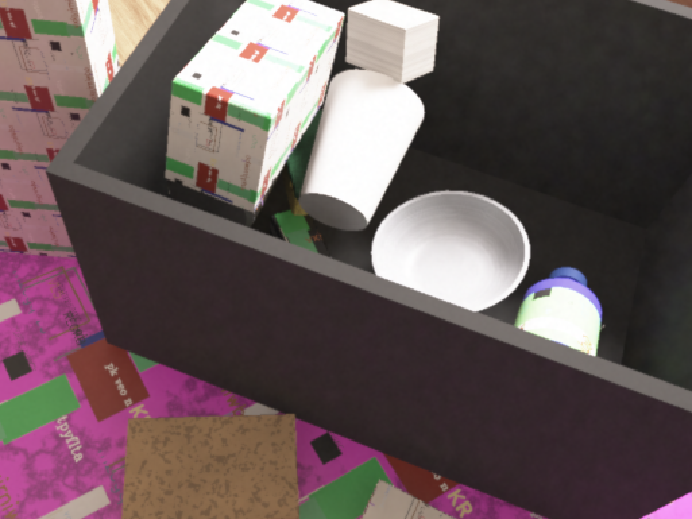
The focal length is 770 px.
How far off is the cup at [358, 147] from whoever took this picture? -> 54.5 cm.
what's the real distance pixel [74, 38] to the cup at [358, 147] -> 20.2 cm.
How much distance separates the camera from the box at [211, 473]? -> 53.7 cm.
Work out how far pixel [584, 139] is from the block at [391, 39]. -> 20.8 cm.
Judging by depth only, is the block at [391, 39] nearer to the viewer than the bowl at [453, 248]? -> Yes.
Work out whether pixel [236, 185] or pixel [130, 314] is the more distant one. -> Pixel [130, 314].
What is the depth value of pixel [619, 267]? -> 69.2 cm.
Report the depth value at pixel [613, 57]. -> 58.5 cm.
